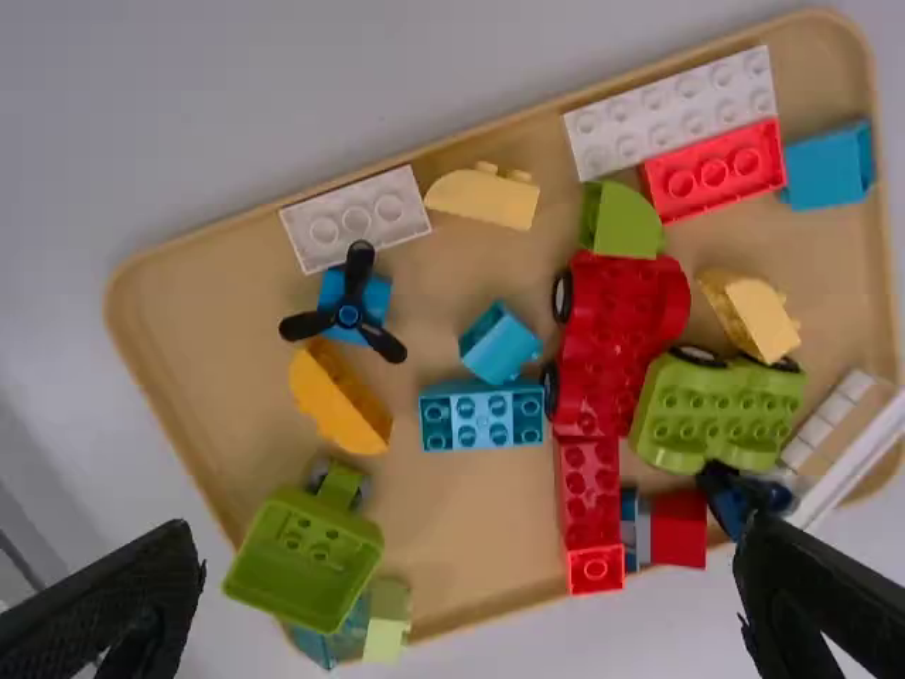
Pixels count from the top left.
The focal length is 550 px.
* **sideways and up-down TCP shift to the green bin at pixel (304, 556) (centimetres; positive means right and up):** -9, -16
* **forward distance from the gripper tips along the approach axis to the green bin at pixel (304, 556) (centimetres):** 15
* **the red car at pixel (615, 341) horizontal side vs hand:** right
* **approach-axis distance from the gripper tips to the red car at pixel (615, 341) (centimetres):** 17
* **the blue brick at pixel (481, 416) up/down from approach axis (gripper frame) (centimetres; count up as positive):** -8
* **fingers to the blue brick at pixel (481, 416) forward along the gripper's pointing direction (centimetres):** 17
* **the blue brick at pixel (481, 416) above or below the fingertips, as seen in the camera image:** above
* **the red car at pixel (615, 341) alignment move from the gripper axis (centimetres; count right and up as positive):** 7, -4
